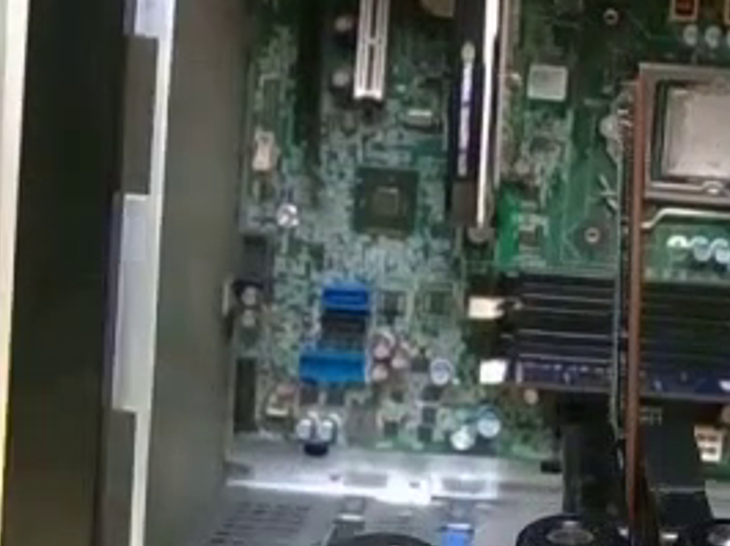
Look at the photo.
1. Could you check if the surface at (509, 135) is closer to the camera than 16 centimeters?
no
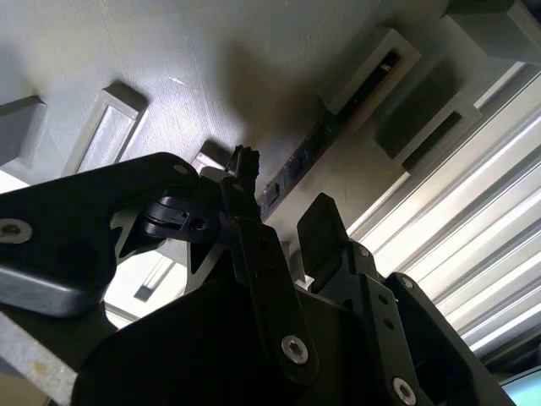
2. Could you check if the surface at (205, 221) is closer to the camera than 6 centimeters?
no
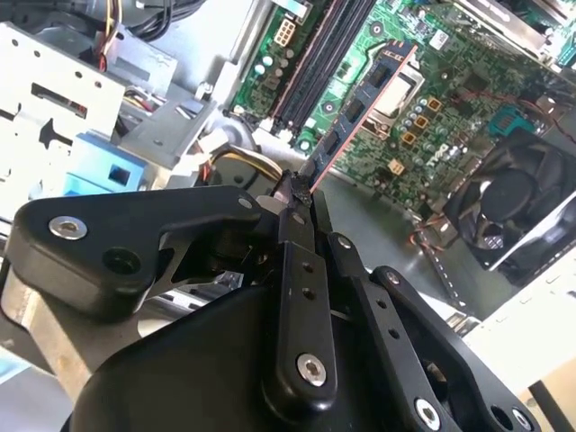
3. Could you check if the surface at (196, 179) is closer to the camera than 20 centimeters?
no
